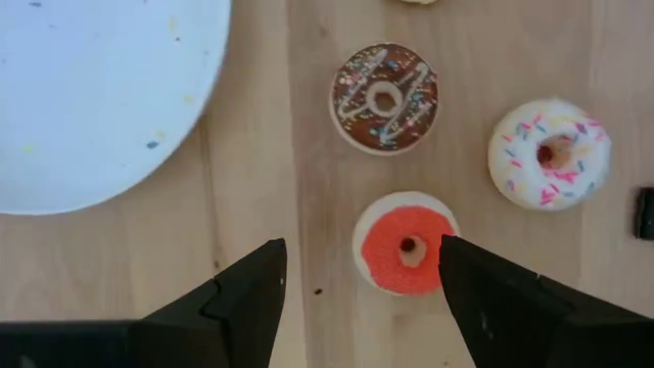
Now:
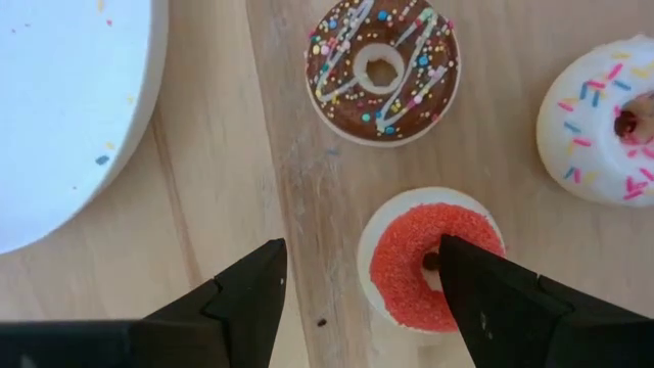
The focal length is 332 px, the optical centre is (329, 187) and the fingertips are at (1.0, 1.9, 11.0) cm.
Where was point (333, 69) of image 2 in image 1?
[353, 95]
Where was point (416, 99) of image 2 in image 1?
[409, 123]
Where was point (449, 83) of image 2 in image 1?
[431, 114]
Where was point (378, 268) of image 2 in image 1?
[368, 248]
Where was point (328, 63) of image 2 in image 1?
[350, 91]
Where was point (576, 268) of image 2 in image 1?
[511, 256]
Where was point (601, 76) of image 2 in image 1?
[528, 120]
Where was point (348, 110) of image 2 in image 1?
[361, 126]
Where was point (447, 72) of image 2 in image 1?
[431, 106]
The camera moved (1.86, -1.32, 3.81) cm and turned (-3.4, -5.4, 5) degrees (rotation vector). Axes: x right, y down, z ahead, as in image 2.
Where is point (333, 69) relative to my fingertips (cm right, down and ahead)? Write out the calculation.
Match in image 1: (353, 95)
Lens distortion: small
Without the rotation = (353, 95) rotated by (3.4, 5.4, -5) degrees = (376, 69)
Parallax in x = 376 - 333 = 43 px
Pixels from centre = 376 - 329 = 47 px
Depth = (focal length * move right - pixels from centre * move ahead) / parallax = (332 * 1.86 - 47 * 3.81) / 43 = (617.52 - 179.07) / 43 = 438.45 / 43 = 10.2 cm
Right of the camera = (x - centre x) * depth / focal length = (333 - 329) * 10.2 / 332 = 0.1 cm
Down from the camera = (y - centre y) * depth / focal length = (69 - 187) * 10.2 / 332 = -3.6 cm
From the fingertips = (right, down, depth) - fingertips = (0.1, -3.6, 10.2) - (1.0, 1.9, 11.0) = (-0.9, -5.5, -0.8) cm
If I closed now, would that point be between the fingertips? no
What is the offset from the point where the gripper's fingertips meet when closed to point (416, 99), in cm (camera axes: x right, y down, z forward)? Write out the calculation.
Match in image 1: (409, 123)
Lens distortion: small
Without the rotation = (409, 123) rotated by (3.4, 5.4, -5) degrees = (437, 92)
Parallax in x = 437 - 416 = 21 px
Pixels from centre = 437 - 329 = 108 px
Depth = (focal length * move right - pixels from centre * move ahead) / parallax = (332 * 1.86 - 108 * 3.81) / 21 = (617.52 - 411.48) / 21 = 206.04 / 21 = 9.8 cm
Right of the camera = (x - centre x) * depth / focal length = (416 - 329) * 9.8 / 332 = 2.6 cm
Down from the camera = (y - centre y) * depth / focal length = (99 - 187) * 9.8 / 332 = -2.6 cm
From the fingertips = (right, down, depth) - fingertips = (2.6, -2.6, 9.8) - (1.0, 1.9, 11.0) = (1.6, -4.5, -1.2) cm
If I closed now, would that point be between the fingertips? no
